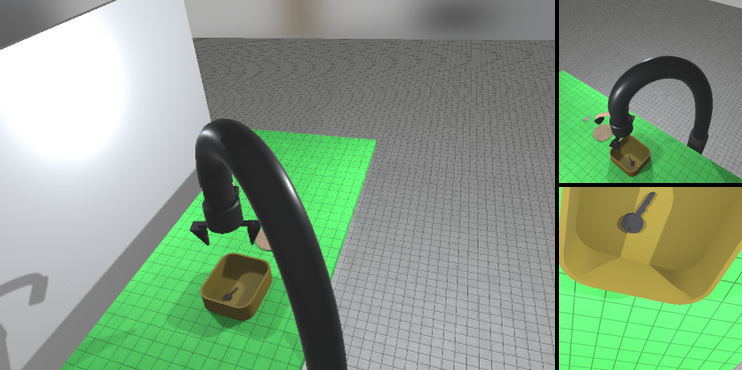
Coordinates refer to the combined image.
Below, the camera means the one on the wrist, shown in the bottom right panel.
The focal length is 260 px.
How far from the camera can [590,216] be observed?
0.243 metres

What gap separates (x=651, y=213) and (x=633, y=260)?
0.059 meters

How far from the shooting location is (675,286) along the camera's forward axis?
0.268 meters

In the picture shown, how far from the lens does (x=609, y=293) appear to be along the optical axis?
0.319 metres

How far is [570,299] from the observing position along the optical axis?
327 mm

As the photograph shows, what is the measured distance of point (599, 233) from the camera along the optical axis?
10.06 inches

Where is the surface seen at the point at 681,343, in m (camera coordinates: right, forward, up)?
(0.047, 0.394, -0.098)

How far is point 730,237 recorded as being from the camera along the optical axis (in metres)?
0.220

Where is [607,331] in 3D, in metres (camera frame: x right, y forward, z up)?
(-0.060, 0.374, -0.074)

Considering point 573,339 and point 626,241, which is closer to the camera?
point 626,241

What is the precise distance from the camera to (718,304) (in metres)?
0.329

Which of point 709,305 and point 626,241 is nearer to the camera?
point 626,241

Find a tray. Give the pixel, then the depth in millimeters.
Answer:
(667,241), 260 millimeters

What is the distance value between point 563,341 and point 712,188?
29.9 cm

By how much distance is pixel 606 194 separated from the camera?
8.93 inches

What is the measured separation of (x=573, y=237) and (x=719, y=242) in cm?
13.4

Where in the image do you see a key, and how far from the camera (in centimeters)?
(635,217), 23.9 centimeters

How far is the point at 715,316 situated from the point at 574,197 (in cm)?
23.1

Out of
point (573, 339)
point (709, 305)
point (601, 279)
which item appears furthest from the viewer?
point (573, 339)
